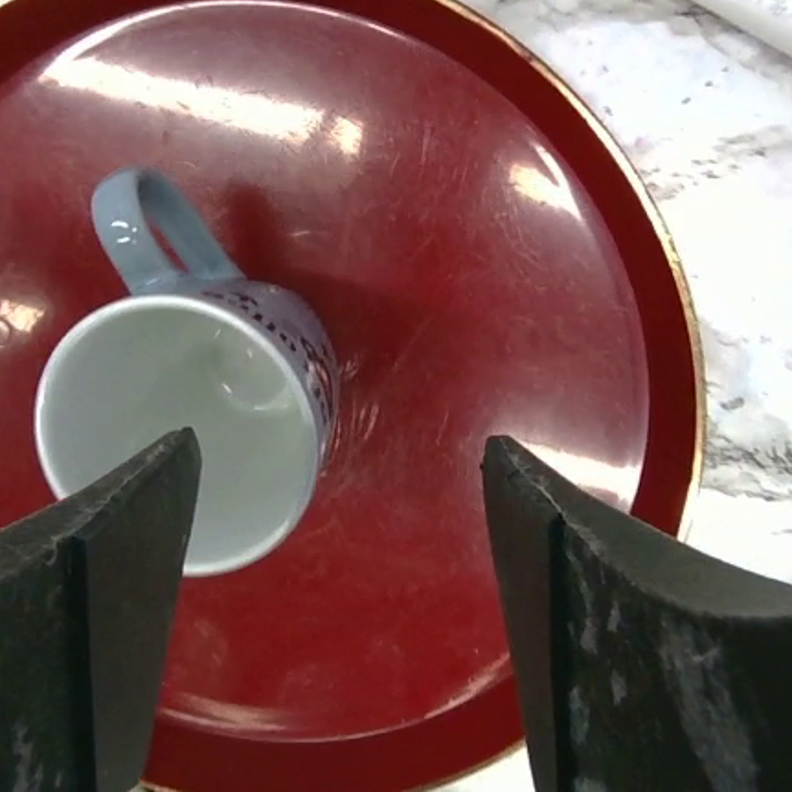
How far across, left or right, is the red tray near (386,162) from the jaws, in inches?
Right: 0.5 in
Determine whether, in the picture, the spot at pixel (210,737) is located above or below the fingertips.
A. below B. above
A. below
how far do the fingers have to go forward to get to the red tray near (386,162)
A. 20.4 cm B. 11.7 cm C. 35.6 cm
B. 11.7 cm
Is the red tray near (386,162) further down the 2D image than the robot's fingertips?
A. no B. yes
A. no
